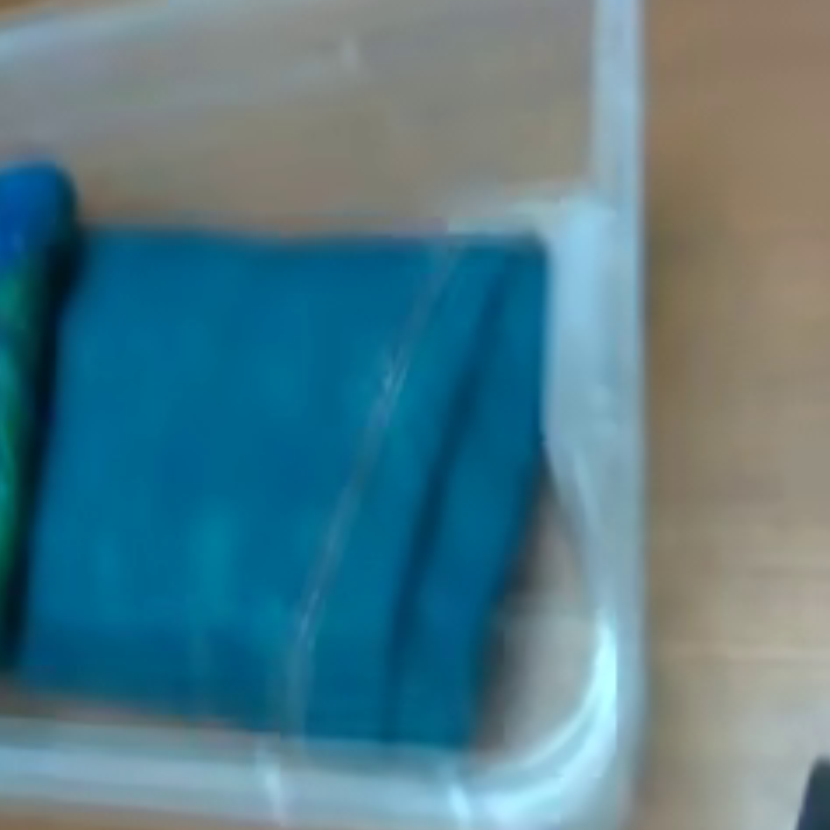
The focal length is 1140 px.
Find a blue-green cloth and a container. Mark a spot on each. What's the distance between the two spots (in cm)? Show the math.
Blue-green cloth: pixel (299, 379), depth ≈ 37.7 cm
Container: pixel (369, 78), depth ≈ 42.2 cm
Offset across the image ≈ 11.6 cm
Depth offset = 42.2 − 37.7 = 4.5 cm
Total distance = √(offset across the image² + depth offset²) = √(11.6² + 4.5²) = 12.4 cm
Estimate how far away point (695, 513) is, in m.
0.369
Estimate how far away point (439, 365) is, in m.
0.363
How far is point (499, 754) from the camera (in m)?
0.354
